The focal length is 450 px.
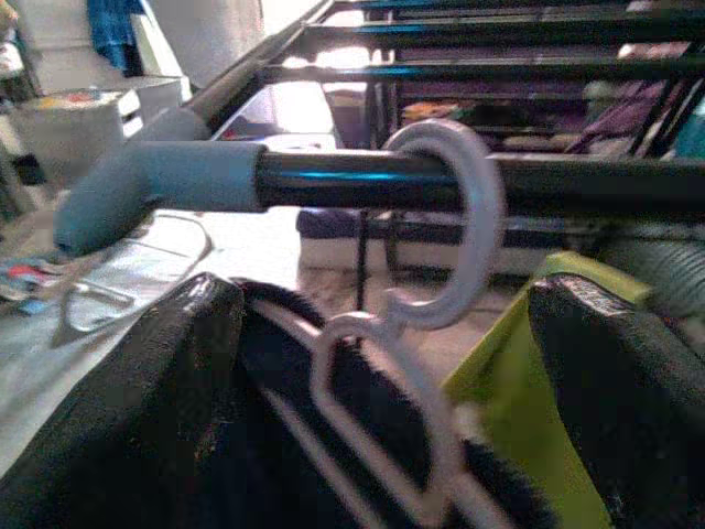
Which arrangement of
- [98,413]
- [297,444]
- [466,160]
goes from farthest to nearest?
[297,444], [466,160], [98,413]

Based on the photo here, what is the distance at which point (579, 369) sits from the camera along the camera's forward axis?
0.08 m

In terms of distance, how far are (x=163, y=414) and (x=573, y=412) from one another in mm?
70

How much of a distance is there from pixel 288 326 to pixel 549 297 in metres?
0.15

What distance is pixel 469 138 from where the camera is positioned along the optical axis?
125 mm

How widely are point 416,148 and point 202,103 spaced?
0.11 meters

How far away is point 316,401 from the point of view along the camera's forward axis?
191mm

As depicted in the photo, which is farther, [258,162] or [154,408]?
[258,162]

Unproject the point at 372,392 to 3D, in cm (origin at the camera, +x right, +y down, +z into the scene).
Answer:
(0.8, 5.3, 17.8)

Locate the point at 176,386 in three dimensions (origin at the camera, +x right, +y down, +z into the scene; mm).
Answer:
(-26, 19, 68)

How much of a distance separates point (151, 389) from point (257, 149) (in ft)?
0.30

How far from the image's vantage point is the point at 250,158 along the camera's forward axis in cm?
13.5

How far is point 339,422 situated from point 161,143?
0.12 m

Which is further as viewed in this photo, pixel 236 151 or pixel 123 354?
pixel 236 151

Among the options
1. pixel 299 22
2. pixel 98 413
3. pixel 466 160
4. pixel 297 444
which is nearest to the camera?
pixel 98 413

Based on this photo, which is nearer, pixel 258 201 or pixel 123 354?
pixel 123 354

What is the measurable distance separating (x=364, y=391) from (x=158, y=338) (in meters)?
0.12

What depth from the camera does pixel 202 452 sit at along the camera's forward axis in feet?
0.26

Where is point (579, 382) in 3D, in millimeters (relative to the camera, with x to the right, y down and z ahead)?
(41, 22, 80)

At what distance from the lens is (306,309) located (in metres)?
0.22

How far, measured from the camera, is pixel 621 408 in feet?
0.23

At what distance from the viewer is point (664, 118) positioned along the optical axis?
0.87 metres

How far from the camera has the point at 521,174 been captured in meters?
0.13
